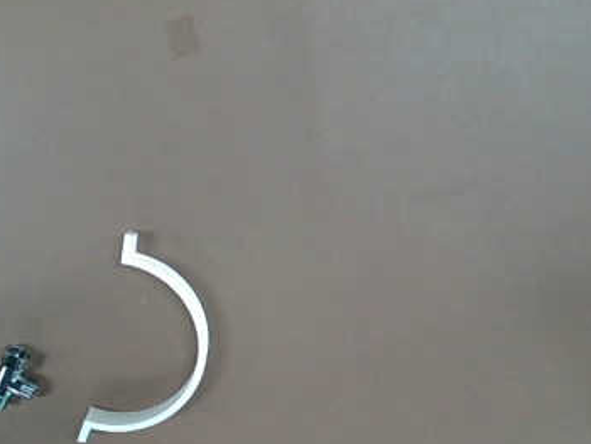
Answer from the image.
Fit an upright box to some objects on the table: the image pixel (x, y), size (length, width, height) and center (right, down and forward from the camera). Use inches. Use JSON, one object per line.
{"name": "white curved plastic part", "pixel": [97, 417], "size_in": [7.4, 3.6, 0.7], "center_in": [-4.8, 4.3, 21.7]}

